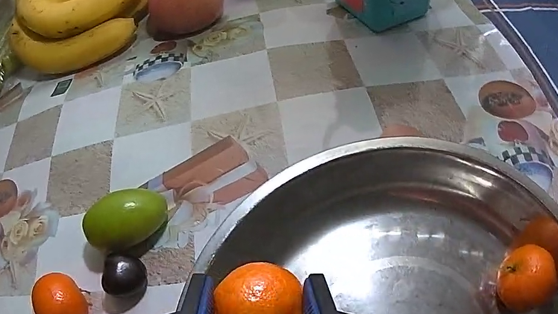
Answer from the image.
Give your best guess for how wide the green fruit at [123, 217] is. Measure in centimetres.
Approximately 3.6cm
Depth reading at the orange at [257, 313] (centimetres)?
Approximately 12.0cm
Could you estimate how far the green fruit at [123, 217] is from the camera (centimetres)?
Approximately 21.4cm
